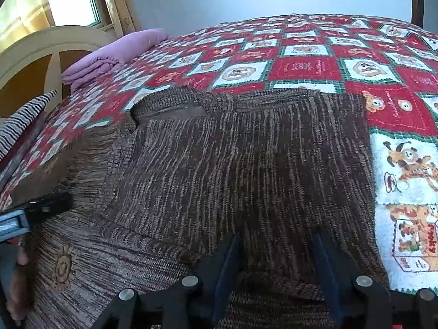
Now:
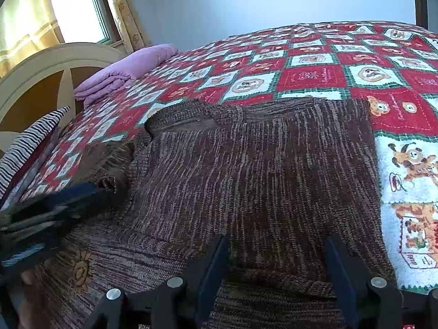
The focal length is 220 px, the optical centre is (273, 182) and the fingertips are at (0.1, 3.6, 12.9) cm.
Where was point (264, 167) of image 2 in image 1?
[255, 161]
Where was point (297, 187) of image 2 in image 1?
[289, 185]
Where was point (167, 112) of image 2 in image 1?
[154, 98]
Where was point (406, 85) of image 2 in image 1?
[402, 83]
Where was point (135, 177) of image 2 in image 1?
[119, 166]
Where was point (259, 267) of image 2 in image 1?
[251, 269]
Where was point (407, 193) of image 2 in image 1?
[401, 194]
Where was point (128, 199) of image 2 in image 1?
[112, 190]
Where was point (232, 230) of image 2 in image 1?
[222, 229]
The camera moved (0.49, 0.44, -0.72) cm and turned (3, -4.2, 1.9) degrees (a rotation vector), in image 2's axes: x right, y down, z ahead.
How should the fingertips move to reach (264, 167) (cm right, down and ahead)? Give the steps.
In image 1: (255, 161)
Lens distortion: small
Corrected for the turn = (255, 161) rotated by (-3, 4.2, -1.9) degrees = (271, 173)
Disparity in x = 271 - 264 = 7 px, too small to triangulate
Depth ≈ 16.2 cm
Right of the camera = (x - centre x) × depth / focal length = (264 - 273) × 16.2 / 220 = -0.7 cm
Down from the camera = (y - centre y) × depth / focal length = (167 - 182) × 16.2 / 220 = -1.1 cm
Offset = (right, down, depth) - fingertips = (-0.7, -1.1, 16.2) - (0.1, 3.6, 12.9) = (-0.8, -4.7, 3.3) cm
Between the fingers? no
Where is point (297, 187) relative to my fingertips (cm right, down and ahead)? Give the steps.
In image 1: (289, 185)
Lens distortion: small
Corrected for the turn = (289, 185) rotated by (-3, 4.2, -1.9) degrees = (306, 196)
Disparity in x = 306 - 297 = 9 px, too small to triangulate
Depth ≈ 14.2 cm
Right of the camera = (x - centre x) × depth / focal length = (297 - 273) × 14.2 / 220 = 1.5 cm
Down from the camera = (y - centre y) × depth / focal length = (187 - 182) × 14.2 / 220 = 0.3 cm
Offset = (right, down, depth) - fingertips = (1.5, 0.3, 14.2) - (0.1, 3.6, 12.9) = (1.4, -3.3, 1.3) cm
Between the fingers? no
